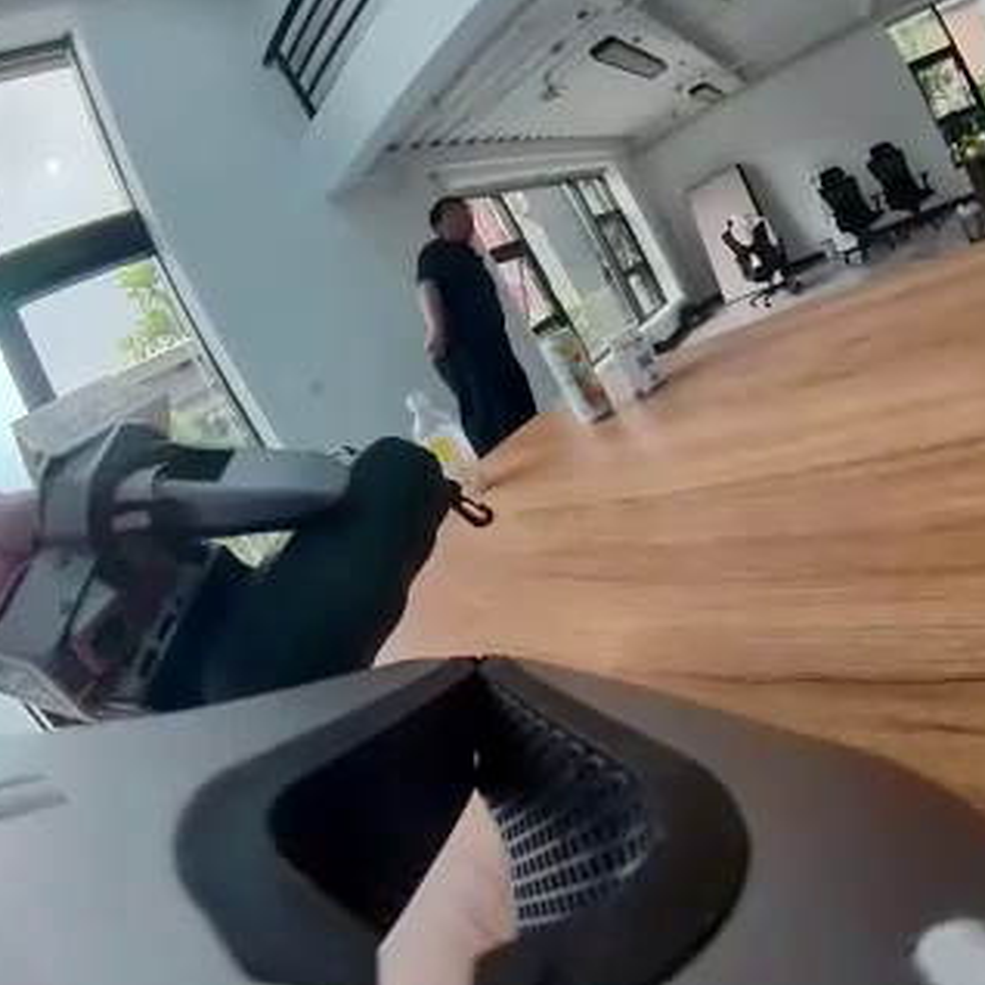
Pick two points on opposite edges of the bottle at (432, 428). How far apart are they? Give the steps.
Actual size: about 14.8 cm
Edges: (405, 402), (478, 474)
Apparent size = sqrt((478 - 405)^2 + (474 - 402)^2) = 103 px
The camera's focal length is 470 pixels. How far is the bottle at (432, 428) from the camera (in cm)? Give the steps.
Distance = focal length * actual size / apparent size = 470 * 14.8 / 103 = 67.5 cm
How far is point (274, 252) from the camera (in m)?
2.56
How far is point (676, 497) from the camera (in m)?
0.36
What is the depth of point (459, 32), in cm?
185.8
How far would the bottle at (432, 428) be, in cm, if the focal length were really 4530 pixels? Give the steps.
Distance = focal length * actual size / apparent size = 4530 * 14.8 / 103 = 650.9 cm
